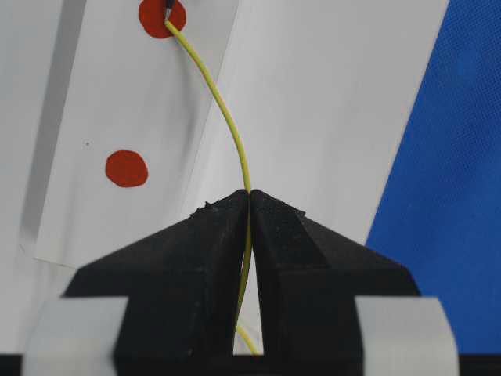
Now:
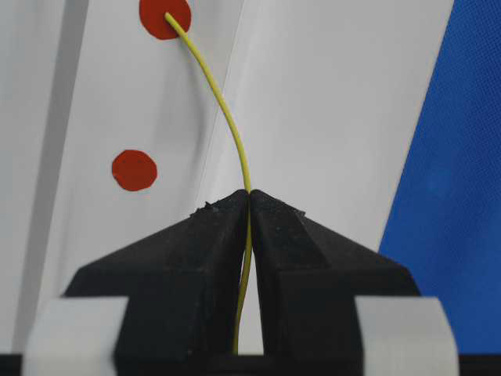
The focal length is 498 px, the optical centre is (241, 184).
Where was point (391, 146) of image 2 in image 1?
[419, 21]
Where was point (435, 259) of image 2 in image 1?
[457, 145]
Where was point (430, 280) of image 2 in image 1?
[451, 167]
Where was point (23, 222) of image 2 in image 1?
[41, 77]
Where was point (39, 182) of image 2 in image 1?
[61, 34]
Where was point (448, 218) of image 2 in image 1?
[472, 102]
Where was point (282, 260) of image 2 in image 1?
on the gripper
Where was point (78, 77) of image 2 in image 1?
out of view
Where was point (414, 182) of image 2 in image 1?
[440, 61]
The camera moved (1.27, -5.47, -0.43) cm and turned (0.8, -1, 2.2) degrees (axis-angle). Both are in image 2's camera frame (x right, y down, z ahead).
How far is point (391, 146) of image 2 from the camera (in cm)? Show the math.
In image 1: (419, 21)
Lens distortion: small
With the camera's turn undone = (419, 21) rotated by (-0.8, 1, -2.2) degrees = (422, 21)
Shift in y = 21 − 146 = -125 px
Pixels from centre = 21 − 184 = -163 px
Depth = (focal length × move down − pixels from centre × move ahead) ÷ shift = (498 × (-5.47) − (-163) × (-0.43)) ÷ (-125) = (-2724.06 − 70.09) ÷ (-125) = -2794.15 ÷ (-125) = 22.4 cm
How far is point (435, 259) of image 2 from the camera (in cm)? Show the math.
In image 1: (457, 145)
Lens distortion: small
With the camera's turn undone = (457, 145) rotated by (-0.8, 1, -2.2) degrees = (466, 143)
Shift in y = 143 − 259 = -116 px
Pixels from centre = 143 − 184 = -41 px
Depth = (focal length × move down − pixels from centre × move ahead) ÷ shift = (498 × (-5.47) − (-41) × (-0.43)) ÷ (-116) = (-2724.06 − 17.63) ÷ (-116) = -2741.69 ÷ (-116) = 23.6 cm
